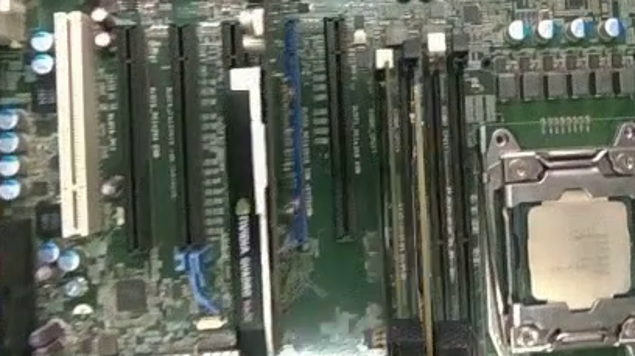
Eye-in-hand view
Question: need width of the square CPU socket
A. 1.7 inches
B. 1.1 inches
C. 0.4 inches
D. 0.7 inches
Answer: A

Question: Estimate depth: the square CPU socket.
A. 39.2 inches
B. 77.5 inches
C. 10.0 inches
D. 19.8 inches
Answer: C

